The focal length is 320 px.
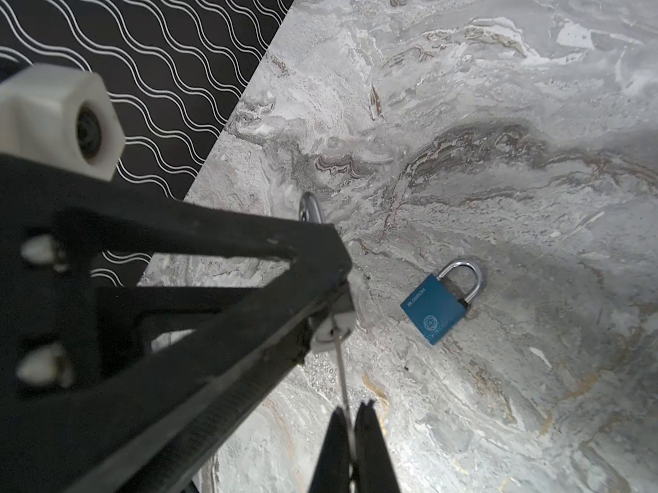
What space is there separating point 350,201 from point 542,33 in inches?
8.77

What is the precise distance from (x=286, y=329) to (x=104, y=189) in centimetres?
5.0

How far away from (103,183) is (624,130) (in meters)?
0.294

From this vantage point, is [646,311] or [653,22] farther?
[653,22]

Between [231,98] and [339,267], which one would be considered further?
[231,98]

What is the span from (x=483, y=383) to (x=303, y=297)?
7.16 inches

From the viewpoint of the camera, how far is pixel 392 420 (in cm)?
23.0

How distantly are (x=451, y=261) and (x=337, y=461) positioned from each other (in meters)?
0.192

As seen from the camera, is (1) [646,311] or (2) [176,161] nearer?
(1) [646,311]

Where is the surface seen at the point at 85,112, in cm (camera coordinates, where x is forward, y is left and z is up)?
(12.0, 8.6, 4.5)

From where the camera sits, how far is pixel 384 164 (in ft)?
1.045

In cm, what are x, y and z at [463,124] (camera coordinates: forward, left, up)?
(28.1, -12.4, 10.5)

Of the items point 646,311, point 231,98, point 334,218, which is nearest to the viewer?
point 646,311

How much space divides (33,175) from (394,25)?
0.424 meters

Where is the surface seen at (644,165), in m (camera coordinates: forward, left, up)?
(0.192, -0.207, 0.050)

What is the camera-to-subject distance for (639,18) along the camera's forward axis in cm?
22.4

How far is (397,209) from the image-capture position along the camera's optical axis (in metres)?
0.291

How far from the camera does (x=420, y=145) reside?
301 millimetres

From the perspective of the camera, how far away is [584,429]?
0.550 ft

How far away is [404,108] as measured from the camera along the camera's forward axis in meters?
0.329

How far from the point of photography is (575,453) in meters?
0.167

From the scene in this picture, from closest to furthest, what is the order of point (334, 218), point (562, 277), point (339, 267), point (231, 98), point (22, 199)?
1. point (22, 199)
2. point (339, 267)
3. point (562, 277)
4. point (334, 218)
5. point (231, 98)

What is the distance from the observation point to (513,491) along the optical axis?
17.7 centimetres
